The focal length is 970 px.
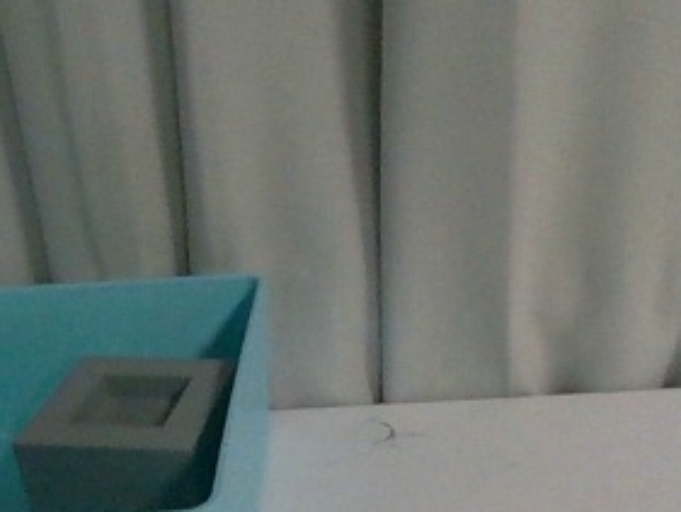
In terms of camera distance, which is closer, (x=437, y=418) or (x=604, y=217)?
(x=604, y=217)

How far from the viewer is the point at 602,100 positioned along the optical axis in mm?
547

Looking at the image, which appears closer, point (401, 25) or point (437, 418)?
point (401, 25)

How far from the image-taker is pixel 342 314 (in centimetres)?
61.3

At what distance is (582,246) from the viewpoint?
59.0 cm

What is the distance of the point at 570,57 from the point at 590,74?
0.017m

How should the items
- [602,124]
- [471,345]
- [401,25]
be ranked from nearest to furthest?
[401,25] < [602,124] < [471,345]

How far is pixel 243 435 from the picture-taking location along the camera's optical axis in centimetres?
46.9

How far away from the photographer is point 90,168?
56.4 cm

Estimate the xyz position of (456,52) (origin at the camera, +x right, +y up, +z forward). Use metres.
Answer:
(0.062, 0.105, 0.518)

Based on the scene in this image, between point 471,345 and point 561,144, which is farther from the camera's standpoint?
point 471,345

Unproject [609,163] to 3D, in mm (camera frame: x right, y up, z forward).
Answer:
(156, 53, 562)

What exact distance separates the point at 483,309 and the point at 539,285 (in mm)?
38

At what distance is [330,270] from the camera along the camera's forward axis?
59.9cm

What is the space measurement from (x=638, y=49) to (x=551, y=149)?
70mm

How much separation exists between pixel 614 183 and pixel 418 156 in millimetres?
119

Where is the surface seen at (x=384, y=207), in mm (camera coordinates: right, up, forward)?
(26, 27, 573)

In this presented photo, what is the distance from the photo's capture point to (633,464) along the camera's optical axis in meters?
0.559

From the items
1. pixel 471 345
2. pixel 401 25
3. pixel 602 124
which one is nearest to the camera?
pixel 401 25

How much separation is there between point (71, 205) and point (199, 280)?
3.31 inches

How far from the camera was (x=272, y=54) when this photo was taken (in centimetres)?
53.6

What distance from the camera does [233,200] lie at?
1.866 feet
